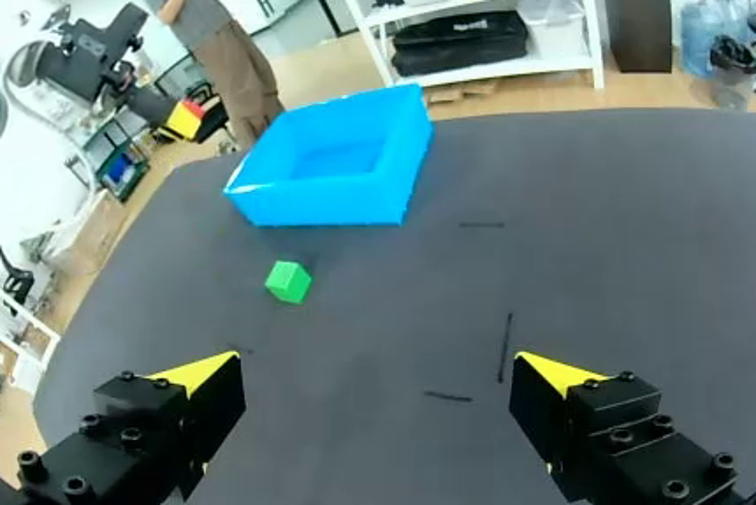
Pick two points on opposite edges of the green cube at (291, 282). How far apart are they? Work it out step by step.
Physical size ≈ 4.4 cm
Opposite edges: (270, 272), (308, 291)
Size in the image = sqrt((308 - 270)^2 + (291 - 272)^2) = 42 px
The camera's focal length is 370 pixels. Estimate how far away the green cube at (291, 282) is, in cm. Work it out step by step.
Distance from the camera = focal length * physical size / size in the image = 370 * 4.4 / 42 = 38.8 cm
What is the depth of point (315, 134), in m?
0.524
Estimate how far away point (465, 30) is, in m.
1.671
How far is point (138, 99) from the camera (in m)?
0.272
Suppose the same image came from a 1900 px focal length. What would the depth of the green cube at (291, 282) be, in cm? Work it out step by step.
Distance from the camera = focal length * physical size / size in the image = 1900 * 4.4 / 42 = 199.0 cm
